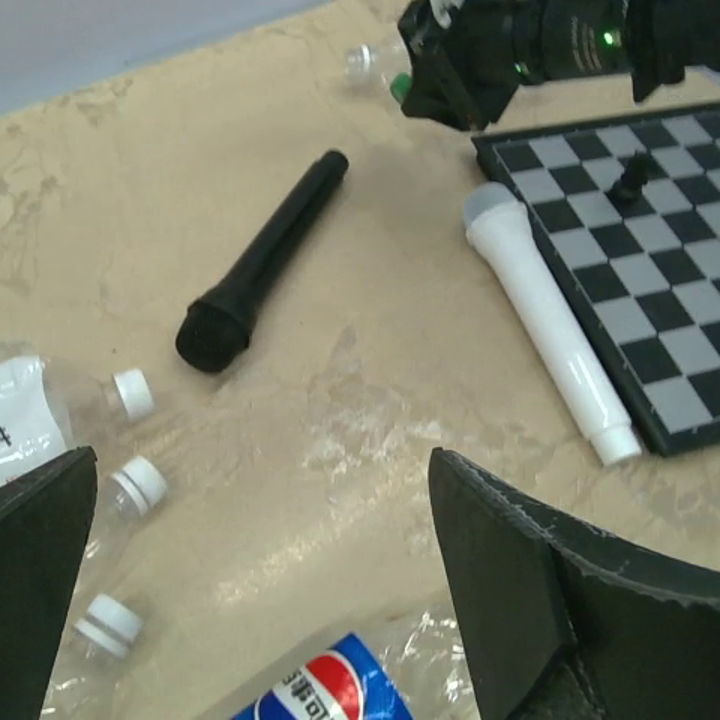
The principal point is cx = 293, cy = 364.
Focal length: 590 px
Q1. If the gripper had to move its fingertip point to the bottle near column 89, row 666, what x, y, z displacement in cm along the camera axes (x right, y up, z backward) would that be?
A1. (-10.1, -13.7, -16.2)

